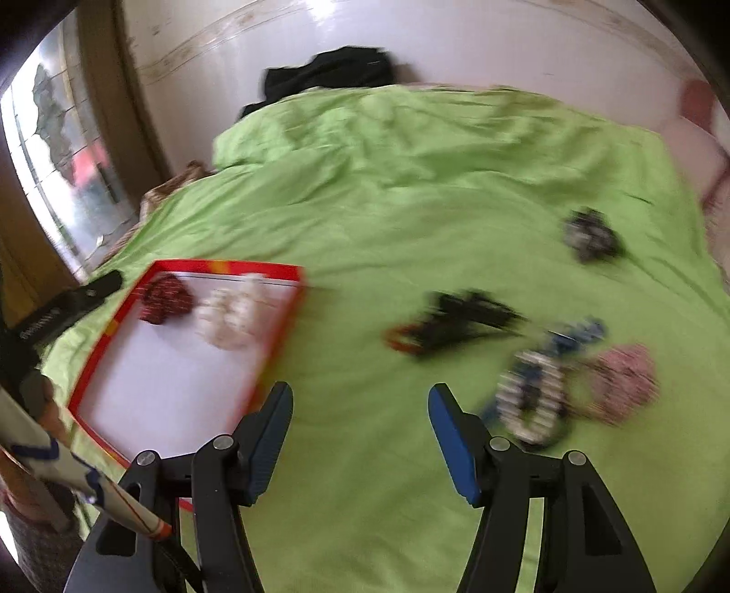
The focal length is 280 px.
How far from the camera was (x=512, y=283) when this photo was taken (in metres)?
0.285

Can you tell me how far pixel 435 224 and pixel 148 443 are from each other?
0.438 metres

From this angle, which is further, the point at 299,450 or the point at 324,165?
the point at 324,165

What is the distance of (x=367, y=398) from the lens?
0.225 m

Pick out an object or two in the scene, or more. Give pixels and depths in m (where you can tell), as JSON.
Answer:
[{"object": "stained-glass door", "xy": [59, 164]}, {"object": "white patterned scrunchie", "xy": [231, 315], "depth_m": 0.254}, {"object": "red-rimmed white tray", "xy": [278, 329], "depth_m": 0.260}, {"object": "dark red dotted scrunchie", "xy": [164, 299], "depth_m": 0.283}, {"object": "pink scrunchie", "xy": [625, 379]}, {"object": "orange bracelet", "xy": [398, 341]}]

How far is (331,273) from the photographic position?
330 mm

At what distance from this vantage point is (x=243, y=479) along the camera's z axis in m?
0.063

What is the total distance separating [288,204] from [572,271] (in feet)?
1.501

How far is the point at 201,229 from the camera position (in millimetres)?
442

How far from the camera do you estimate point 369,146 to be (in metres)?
0.432

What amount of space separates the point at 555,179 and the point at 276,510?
560mm

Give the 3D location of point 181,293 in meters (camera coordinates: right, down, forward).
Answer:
(-0.219, -0.027, 0.293)

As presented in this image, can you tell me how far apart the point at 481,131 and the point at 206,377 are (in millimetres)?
521

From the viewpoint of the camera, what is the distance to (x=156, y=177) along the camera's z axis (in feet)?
2.730

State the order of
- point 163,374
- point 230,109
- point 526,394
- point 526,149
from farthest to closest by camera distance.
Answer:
point 230,109
point 526,149
point 163,374
point 526,394

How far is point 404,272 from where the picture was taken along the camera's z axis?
1.034 ft

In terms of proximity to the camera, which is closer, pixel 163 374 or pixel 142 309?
pixel 163 374

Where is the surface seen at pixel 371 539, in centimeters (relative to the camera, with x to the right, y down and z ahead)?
(0.8, 15.6, 14.9)
